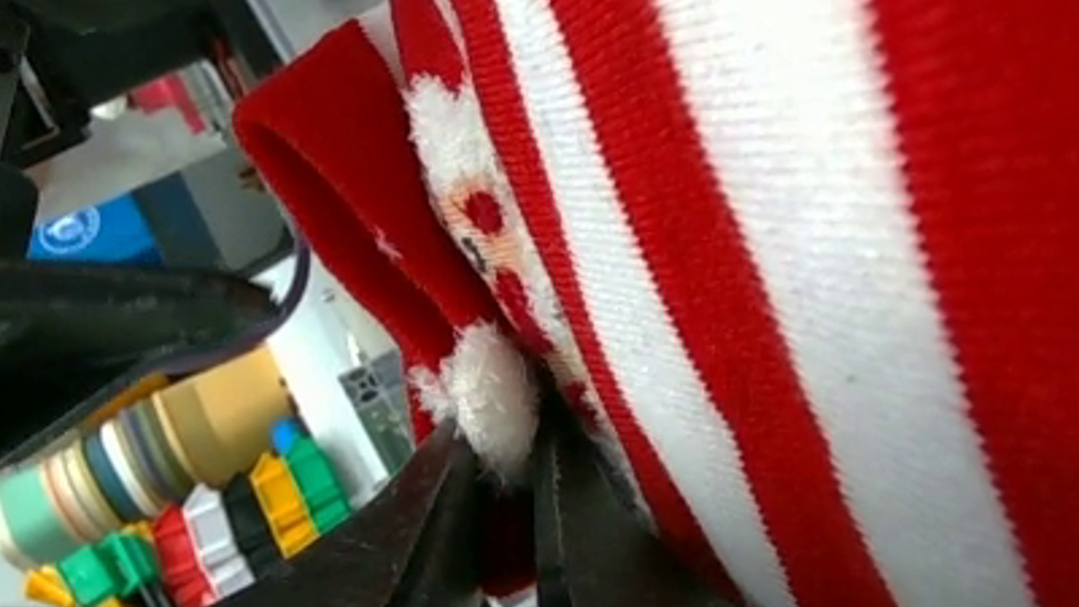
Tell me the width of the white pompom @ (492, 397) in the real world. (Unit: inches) 0.4 in
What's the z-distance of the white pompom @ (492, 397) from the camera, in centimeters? 12.5 cm
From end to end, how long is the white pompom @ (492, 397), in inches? 0.6 in
